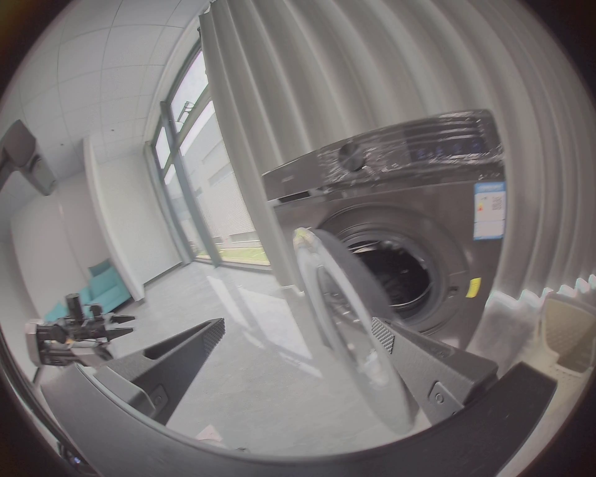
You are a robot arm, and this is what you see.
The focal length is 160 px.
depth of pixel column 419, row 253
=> The estimated depth of pixel column 419, row 253 from the camera is 302 mm.
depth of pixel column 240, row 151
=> The estimated depth of pixel column 240, row 151 from the camera is 999 mm.
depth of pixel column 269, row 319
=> The estimated depth of pixel column 269, row 319 from the camera is 1053 mm.
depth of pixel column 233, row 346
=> The estimated depth of pixel column 233, row 346 from the camera is 876 mm.
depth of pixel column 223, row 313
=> The estimated depth of pixel column 223, row 313 from the camera is 1251 mm.
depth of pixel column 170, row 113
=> The estimated depth of pixel column 170, row 113 from the camera is 1605 mm.
